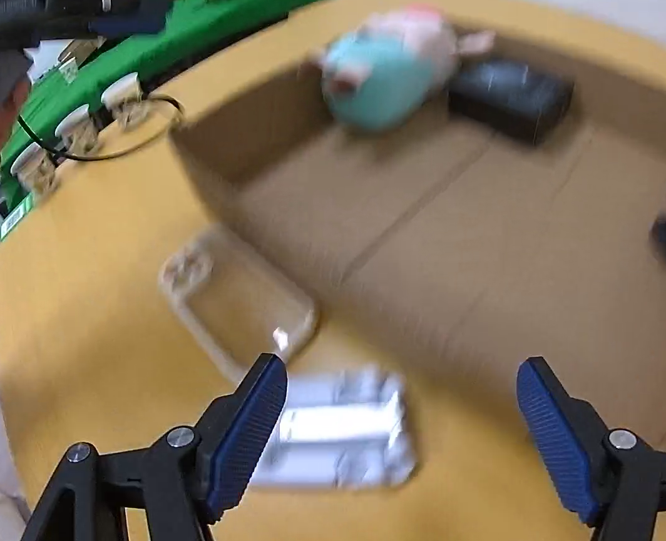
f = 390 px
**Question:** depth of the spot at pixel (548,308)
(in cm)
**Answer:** approximately 22.8 cm

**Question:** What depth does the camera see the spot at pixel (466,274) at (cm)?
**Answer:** approximately 25.9 cm

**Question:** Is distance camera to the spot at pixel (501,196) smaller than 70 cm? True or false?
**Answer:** true

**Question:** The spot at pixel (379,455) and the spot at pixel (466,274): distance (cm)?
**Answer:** approximately 13.7 cm

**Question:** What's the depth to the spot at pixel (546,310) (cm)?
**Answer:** approximately 22.8 cm

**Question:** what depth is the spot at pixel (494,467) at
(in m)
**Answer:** approximately 0.186 m

